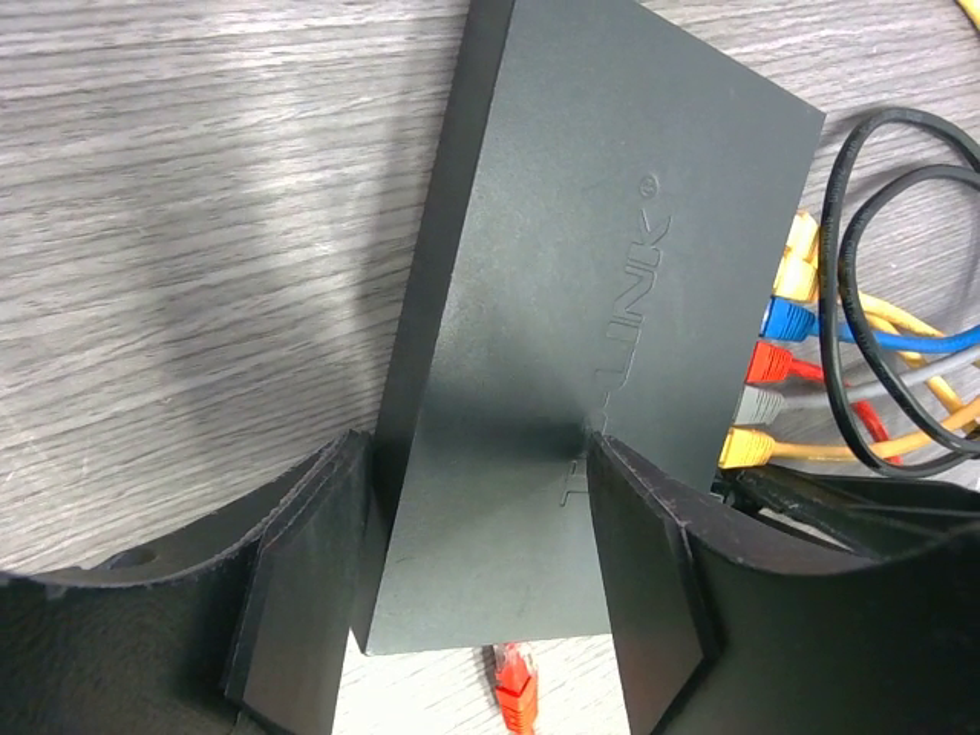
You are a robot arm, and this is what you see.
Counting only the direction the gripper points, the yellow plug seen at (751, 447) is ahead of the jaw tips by 0.023 m.
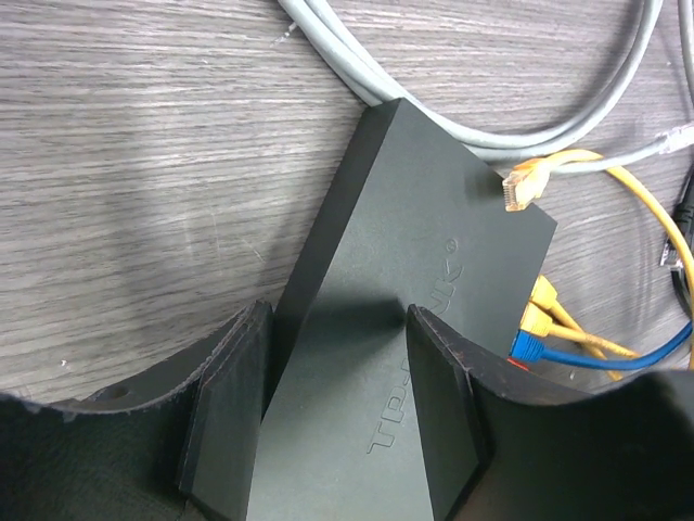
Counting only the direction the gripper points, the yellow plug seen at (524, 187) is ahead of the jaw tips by 0.045 m.
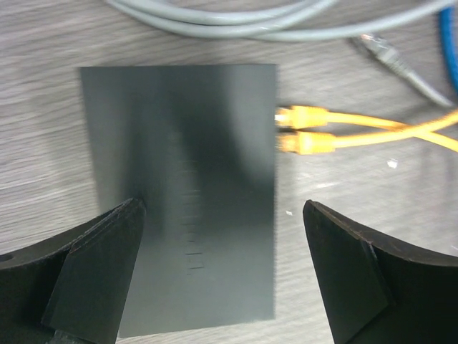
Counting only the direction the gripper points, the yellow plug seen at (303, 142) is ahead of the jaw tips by 0.037 m.
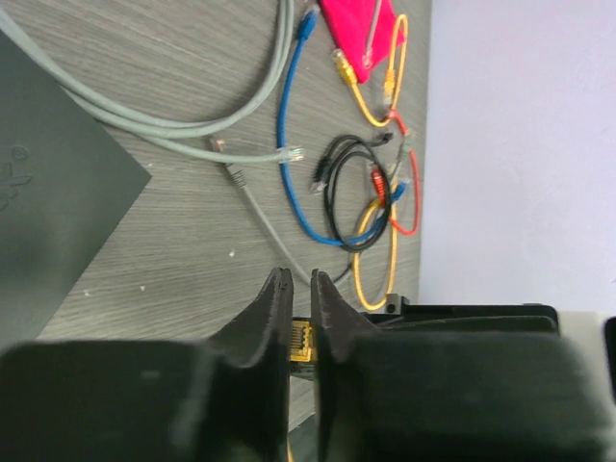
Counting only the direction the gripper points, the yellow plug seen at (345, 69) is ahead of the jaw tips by 0.329 m.
